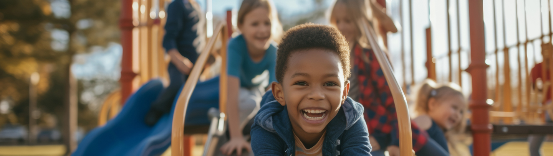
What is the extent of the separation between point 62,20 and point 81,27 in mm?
732

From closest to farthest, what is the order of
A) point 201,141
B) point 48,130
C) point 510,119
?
point 510,119, point 201,141, point 48,130

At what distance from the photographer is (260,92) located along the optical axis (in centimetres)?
265

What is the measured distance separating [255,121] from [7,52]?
11.1 m

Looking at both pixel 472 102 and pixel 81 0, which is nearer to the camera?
pixel 472 102

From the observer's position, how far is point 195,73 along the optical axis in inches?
63.9

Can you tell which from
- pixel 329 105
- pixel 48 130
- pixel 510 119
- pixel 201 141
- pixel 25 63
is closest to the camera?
pixel 329 105

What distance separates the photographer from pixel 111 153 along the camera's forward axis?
8.75 ft

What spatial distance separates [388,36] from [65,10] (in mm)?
11008

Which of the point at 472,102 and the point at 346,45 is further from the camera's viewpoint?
the point at 472,102

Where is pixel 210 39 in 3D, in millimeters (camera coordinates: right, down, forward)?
(-369, -216, 1850)

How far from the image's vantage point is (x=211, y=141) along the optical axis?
2.17 meters

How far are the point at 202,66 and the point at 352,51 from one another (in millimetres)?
1091

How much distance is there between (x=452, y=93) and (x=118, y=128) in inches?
108

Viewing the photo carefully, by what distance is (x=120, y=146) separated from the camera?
9.00ft

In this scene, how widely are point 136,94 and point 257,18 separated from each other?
1.45m

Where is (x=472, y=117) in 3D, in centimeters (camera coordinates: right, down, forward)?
(151, 30, 255)

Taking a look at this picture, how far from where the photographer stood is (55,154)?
9.88m

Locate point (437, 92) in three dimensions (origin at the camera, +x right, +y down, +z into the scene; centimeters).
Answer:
(129, 11, 266)

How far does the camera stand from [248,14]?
2.30 metres

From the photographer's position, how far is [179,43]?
117 inches

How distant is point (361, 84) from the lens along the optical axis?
2.23 m
